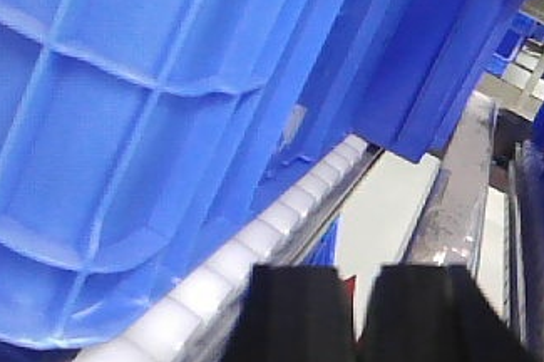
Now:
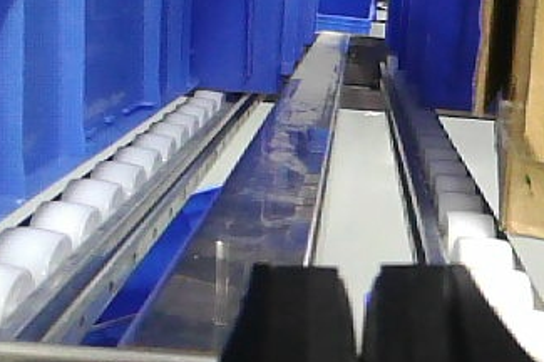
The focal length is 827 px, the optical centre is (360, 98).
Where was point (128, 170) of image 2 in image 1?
[269, 236]
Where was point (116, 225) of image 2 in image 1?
hidden
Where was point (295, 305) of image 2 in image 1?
on the gripper
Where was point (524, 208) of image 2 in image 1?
out of view
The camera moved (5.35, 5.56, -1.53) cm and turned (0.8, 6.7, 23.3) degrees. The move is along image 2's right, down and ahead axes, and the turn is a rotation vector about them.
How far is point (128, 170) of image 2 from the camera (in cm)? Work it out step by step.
In image 1: (269, 236)
Lens distortion: small
With the camera's turn undone = (269, 236) rotated by (-0.8, -6.7, -23.3) degrees = (238, 295)
Shift in y = 295 − 170 = 125 px
Pixels from centre = 295 − 98 = 197 px
Depth = (focal length × move down − pixels from centre × move ahead) ÷ shift = (827 × 5.56 − 197 × (-1.53)) ÷ 125 = (4598.12 − (-301.41)) ÷ 125 = 4899.53 ÷ 125 = 39.2 cm
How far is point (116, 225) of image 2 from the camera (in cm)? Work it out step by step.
In image 1: hidden, so can't triangulate
Estimated depth ≈ 34.3 cm
